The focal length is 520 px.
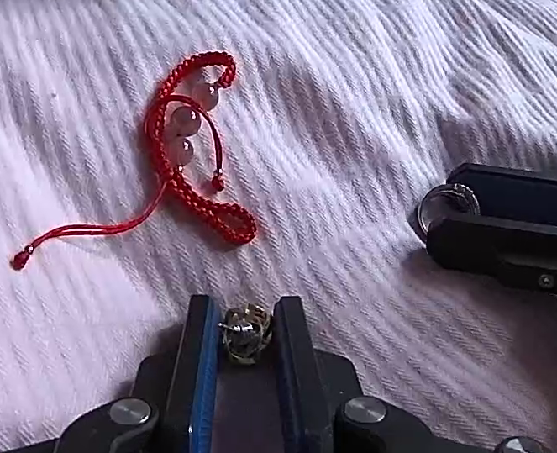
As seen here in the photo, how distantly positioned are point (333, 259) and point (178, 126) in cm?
5.3

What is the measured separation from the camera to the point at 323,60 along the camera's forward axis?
0.529 feet

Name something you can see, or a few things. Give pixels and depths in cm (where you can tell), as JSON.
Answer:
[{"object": "small gold earring", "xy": [247, 335], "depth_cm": 11.0}, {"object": "ring", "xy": [449, 201]}, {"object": "red braided bracelet", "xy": [184, 122]}]

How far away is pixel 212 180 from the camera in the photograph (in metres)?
0.131

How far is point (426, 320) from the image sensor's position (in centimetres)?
12.6

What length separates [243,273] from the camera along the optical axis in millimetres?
121

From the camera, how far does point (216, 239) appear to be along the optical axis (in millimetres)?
124

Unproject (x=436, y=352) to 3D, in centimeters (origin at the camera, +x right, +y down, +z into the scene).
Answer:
(3.9, 3.1, 12.0)

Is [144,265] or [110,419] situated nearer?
[110,419]

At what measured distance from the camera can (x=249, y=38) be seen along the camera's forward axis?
158 millimetres

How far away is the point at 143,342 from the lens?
98mm

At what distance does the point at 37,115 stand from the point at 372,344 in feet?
0.332

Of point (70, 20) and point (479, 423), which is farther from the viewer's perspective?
point (70, 20)

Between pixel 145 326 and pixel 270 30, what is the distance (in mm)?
108

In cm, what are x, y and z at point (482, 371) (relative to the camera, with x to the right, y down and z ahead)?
(5.1, 3.7, 11.9)

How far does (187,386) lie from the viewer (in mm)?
85

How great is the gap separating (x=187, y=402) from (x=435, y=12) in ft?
0.598

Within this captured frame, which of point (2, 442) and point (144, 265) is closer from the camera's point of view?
point (2, 442)
